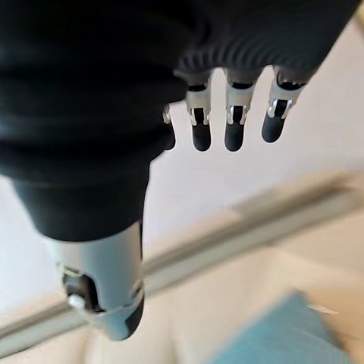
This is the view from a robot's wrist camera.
- the spot at pixel <67, 290> camera distance: 0.06 m.
- camera depth of the spot at pixel <186, 272>: 0.40 m.
- farther-by the spot at pixel <294, 225> vs the spot at pixel <357, 342>: 0.14 m.
